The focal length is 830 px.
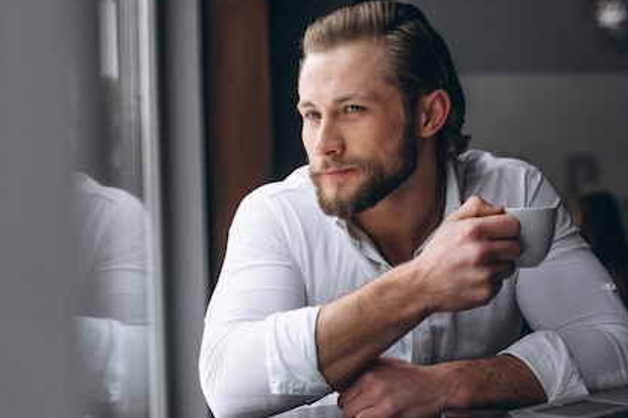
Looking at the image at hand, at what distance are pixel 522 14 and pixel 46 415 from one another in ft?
15.3

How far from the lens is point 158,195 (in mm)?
2240

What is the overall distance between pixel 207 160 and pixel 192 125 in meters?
0.11

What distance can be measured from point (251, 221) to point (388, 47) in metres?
0.54

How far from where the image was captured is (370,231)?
5.51 feet

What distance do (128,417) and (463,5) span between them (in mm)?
3873

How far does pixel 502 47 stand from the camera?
5282mm

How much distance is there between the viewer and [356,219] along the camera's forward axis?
5.43 feet

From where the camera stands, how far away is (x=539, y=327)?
1.54 meters

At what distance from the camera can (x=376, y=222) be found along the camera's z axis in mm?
1687

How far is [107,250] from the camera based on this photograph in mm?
1696

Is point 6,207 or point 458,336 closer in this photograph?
point 6,207

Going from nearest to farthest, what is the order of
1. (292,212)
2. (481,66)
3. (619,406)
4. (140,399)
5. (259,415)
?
(619,406), (259,415), (292,212), (140,399), (481,66)

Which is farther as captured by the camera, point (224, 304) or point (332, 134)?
point (332, 134)

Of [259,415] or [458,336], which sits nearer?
[259,415]

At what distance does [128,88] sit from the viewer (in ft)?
6.70

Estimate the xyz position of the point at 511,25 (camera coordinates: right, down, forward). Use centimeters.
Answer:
(124, -116, 531)

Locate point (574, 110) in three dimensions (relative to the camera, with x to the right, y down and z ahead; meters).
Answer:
(1.68, -0.64, 5.44)

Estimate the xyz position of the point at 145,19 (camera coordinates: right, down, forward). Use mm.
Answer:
(-448, -504, 2205)

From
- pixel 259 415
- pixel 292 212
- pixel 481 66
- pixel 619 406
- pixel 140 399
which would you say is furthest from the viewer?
pixel 481 66

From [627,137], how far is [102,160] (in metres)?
4.57

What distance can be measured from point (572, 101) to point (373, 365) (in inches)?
182

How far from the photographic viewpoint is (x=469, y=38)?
5.17 meters
